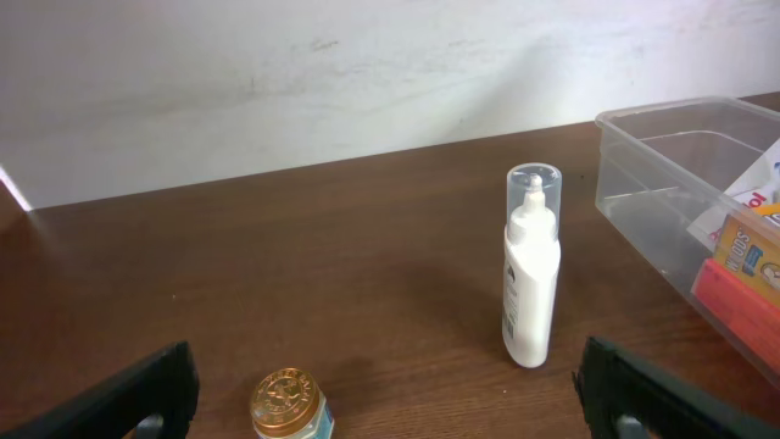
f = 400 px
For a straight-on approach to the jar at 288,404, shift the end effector 2 inches left and 5 inches down.
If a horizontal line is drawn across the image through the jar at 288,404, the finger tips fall above it.
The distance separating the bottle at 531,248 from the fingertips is 6 inches.
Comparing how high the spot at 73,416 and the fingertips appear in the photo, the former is lower.
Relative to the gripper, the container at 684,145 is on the right.
